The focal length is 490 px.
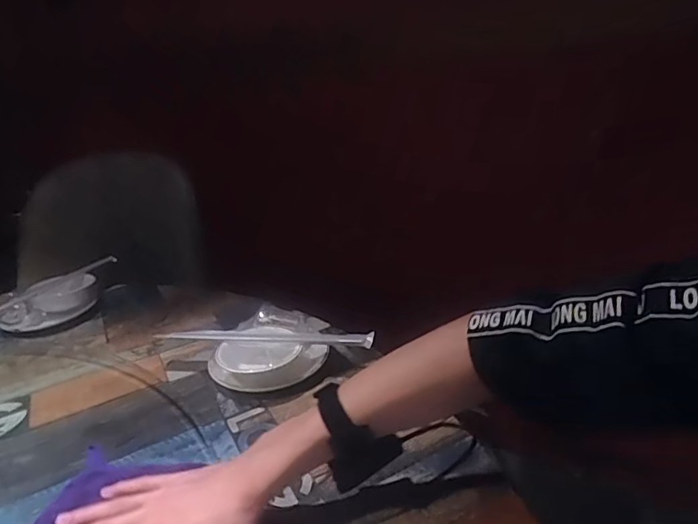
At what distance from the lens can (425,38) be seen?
256 millimetres

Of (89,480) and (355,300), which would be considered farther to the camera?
(355,300)

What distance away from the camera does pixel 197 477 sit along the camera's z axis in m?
0.437

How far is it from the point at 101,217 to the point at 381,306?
70.0 cm

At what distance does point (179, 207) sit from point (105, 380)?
17.60 inches

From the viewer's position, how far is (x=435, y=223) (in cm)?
53.6

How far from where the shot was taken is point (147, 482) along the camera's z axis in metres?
0.453

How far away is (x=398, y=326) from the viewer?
713 mm

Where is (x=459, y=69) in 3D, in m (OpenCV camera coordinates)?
(0.065, -0.114, 0.292)

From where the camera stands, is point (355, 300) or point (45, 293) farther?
point (45, 293)

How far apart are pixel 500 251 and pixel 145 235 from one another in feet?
2.615

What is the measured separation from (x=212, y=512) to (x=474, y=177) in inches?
14.33

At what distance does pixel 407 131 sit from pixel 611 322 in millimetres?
202

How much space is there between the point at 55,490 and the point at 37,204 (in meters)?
0.738

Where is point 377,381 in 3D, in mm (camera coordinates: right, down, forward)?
(24, 101, 418)

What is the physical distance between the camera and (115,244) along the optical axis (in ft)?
3.561

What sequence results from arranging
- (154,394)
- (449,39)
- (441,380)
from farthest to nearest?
(154,394) > (441,380) > (449,39)

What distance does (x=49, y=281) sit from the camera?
0.908m

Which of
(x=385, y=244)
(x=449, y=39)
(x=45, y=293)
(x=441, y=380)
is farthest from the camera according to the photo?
(x=45, y=293)

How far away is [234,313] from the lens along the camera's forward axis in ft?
2.766

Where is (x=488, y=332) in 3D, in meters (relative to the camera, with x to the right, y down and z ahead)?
(0.110, 0.055, 0.387)

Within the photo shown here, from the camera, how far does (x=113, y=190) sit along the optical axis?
1.029 metres

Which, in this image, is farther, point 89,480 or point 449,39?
point 89,480
